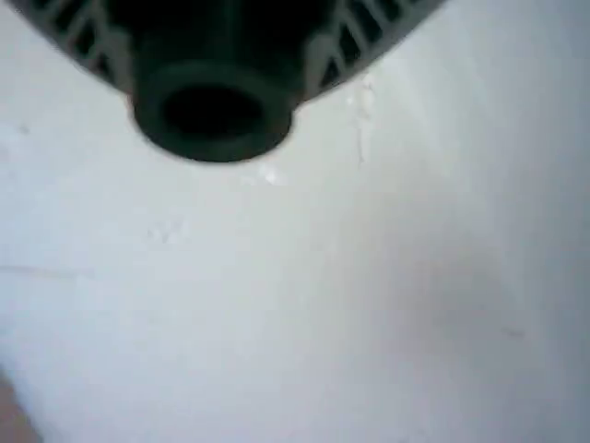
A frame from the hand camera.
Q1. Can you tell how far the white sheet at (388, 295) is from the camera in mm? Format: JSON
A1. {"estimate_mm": 246}

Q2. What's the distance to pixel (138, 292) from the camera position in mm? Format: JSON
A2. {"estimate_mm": 255}

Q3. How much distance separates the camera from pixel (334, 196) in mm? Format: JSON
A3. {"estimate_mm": 241}

